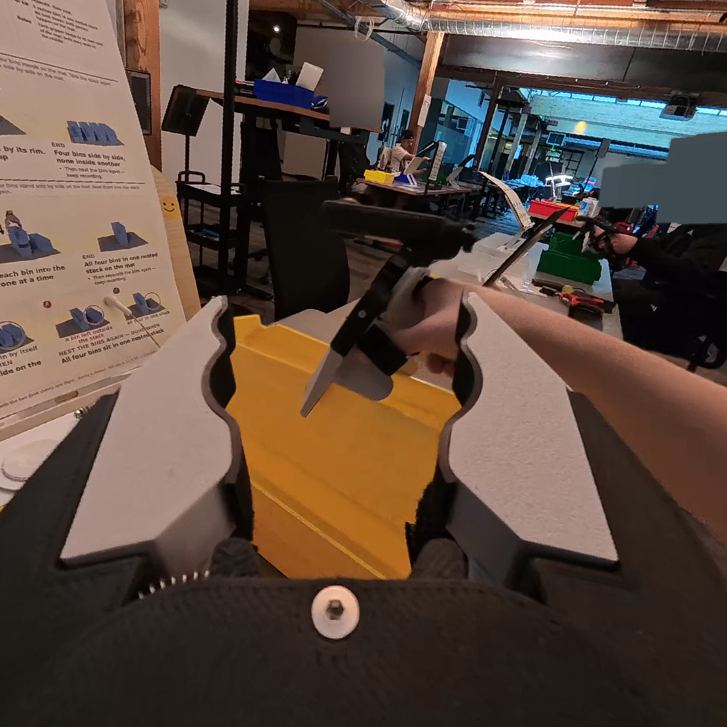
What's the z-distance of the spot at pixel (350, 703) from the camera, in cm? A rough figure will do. 5 cm
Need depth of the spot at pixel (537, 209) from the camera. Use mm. 3516 mm
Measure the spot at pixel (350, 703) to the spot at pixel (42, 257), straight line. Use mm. 431 mm
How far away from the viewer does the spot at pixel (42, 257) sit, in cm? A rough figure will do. 34 cm
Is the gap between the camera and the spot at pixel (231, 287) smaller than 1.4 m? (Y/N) N
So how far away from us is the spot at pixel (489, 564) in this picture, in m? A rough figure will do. 0.07 m
